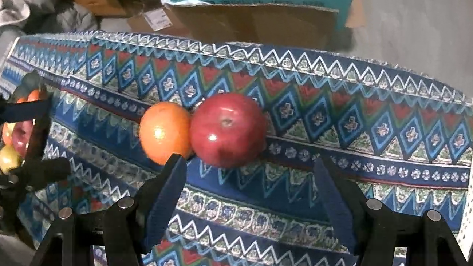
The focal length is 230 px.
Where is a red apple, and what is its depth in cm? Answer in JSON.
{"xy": [228, 124], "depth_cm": 17.9}
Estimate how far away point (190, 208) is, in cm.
21.6
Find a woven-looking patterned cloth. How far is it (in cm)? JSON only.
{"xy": [250, 259], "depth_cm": 18.7}
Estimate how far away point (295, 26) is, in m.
0.42
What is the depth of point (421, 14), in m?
0.68
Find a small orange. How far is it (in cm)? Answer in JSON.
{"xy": [163, 131], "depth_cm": 19.0}
